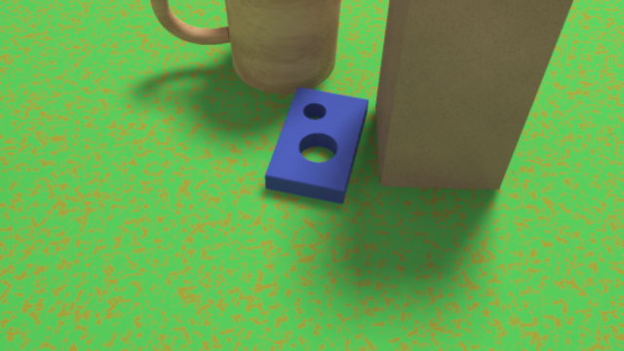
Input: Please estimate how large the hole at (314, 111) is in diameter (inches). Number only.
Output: 0.5
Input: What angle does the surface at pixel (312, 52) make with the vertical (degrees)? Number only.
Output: 1
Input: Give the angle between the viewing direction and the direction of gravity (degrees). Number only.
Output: 39
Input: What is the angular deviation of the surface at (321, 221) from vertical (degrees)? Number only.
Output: 90
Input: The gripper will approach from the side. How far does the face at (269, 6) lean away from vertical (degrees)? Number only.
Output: 1
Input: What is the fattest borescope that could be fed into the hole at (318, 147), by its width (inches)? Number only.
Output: 0.9
